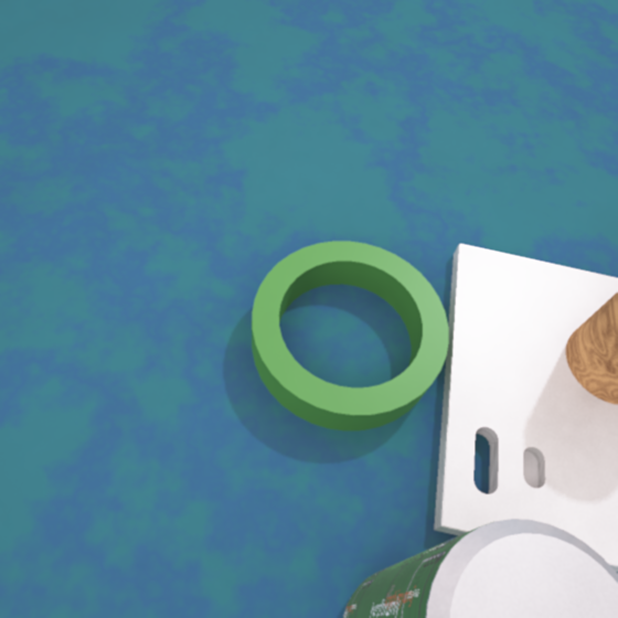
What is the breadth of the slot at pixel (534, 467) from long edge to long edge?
0.4 in
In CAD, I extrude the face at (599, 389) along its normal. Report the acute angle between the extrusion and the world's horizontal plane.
0°
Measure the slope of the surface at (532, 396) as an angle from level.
0°
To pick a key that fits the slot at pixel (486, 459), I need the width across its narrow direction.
0.5 in
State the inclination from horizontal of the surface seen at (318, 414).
90°
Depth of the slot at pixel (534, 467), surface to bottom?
0.3 in
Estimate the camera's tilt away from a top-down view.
31°
